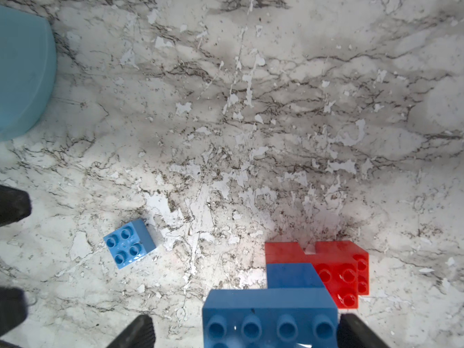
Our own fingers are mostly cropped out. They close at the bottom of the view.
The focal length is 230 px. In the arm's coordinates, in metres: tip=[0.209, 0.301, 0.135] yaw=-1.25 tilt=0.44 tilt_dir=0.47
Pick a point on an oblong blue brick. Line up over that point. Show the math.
Oblong blue brick: at (271, 336)
Going straight down, the gripper lands at: (242, 321)
Error right in the image ≈ 0.013 m
Error up in the image ≈ -0.006 m
Image right, in the arm's axes = (cos(yaw), sin(yaw)) = (cos(-1.25), sin(-1.25)) = (0.315, -0.949)
Image up, in the arm's axes = (-sin(yaw), cos(yaw)) = (0.949, 0.315)
Move = error right × image right + error up × image up = 0.013 × (0.315, -0.949) + (-0.006) × (0.949, 0.315) = (-0.002, -0.014) m
Target = tip + move = (0.209, 0.301) + (-0.002, -0.014) = (0.207, 0.287) m
Length of the move = √((-0.002)² + (-0.014)²) = 0.014 m
Lined up to begin with (within 0.02 m)? 0.014 < 0.02, so yes
